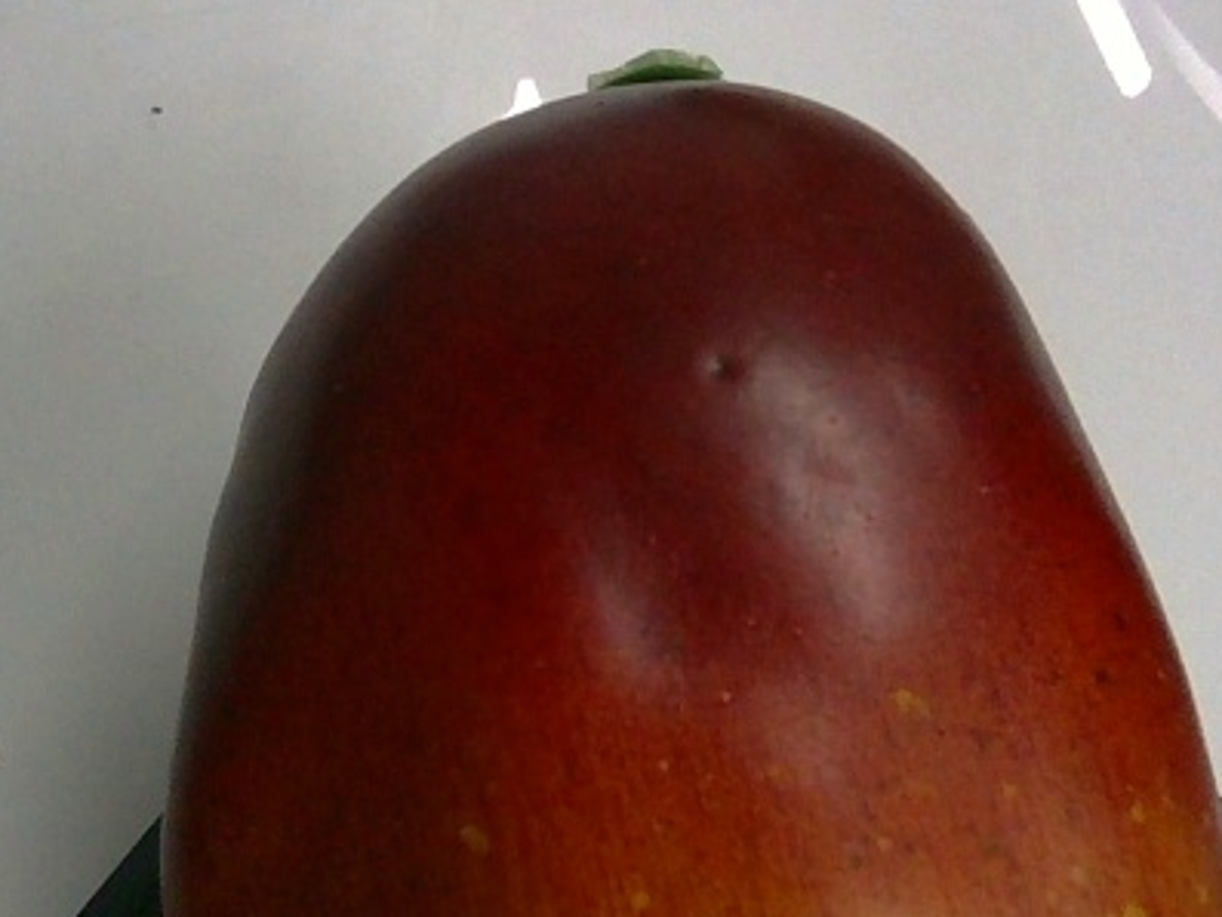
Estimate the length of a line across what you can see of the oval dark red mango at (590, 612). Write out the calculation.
Physical size: about 5.6 cm
Endpoints: (201, 612), (1158, 612)
Size in pixels = 1158 - 201 = 957 px
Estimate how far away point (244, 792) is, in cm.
6.6
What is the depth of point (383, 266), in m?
0.07
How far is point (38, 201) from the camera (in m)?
0.14
